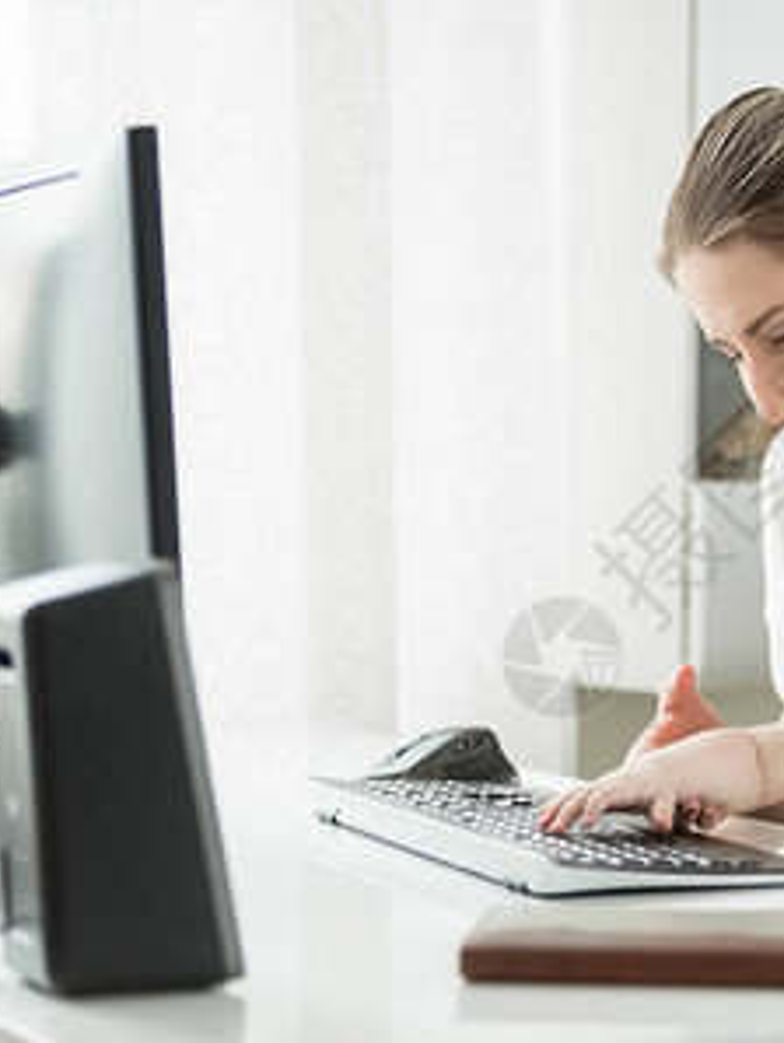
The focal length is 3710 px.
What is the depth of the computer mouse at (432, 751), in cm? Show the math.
Endpoints: (368, 770), (518, 774)
True span ≈ 11.2 cm
Apparent span = √((518 - 368)² + (774 - 770)²) = 150 px
Distance from the camera = focal length × true span / apparent span = 3710 × 11.2 / 150 = 277.0 cm
